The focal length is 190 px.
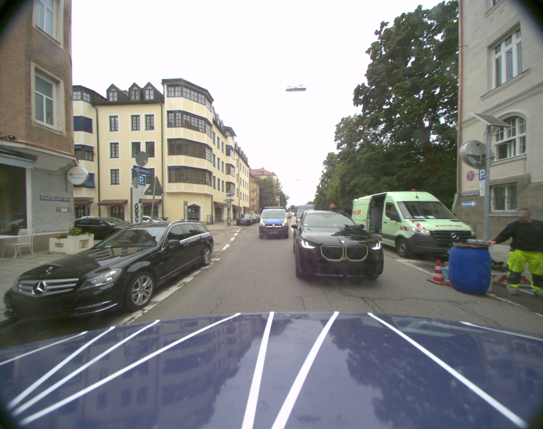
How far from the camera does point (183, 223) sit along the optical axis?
2010cm

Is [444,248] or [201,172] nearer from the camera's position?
[444,248]

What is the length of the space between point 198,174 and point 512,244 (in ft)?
80.2

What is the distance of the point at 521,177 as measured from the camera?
812 centimetres

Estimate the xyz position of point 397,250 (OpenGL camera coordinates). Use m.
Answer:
(4.66, -1.27, -7.09)

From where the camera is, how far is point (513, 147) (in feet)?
29.2

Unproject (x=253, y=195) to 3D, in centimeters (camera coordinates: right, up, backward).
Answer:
(-589, 669, -5967)

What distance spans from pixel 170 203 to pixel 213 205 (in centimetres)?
548

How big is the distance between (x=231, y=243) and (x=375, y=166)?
2358cm

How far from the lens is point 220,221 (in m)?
30.9

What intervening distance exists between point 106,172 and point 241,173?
24.8 m

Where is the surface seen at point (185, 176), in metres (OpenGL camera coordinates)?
(-10.23, 4.67, -22.42)

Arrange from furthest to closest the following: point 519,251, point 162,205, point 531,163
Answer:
point 162,205 → point 531,163 → point 519,251

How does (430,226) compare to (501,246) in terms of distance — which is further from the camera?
(430,226)

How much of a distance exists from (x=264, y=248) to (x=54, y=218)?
28.7 feet

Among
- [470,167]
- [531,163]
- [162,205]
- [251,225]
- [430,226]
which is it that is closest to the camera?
[470,167]

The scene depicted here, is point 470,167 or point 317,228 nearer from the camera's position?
point 470,167

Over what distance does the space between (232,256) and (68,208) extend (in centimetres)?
746

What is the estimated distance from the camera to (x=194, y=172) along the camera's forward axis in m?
23.0

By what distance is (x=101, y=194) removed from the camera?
2298cm

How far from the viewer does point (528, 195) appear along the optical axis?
7.87m

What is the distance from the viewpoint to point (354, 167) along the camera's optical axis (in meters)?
23.5

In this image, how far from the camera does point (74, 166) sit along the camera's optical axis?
839cm
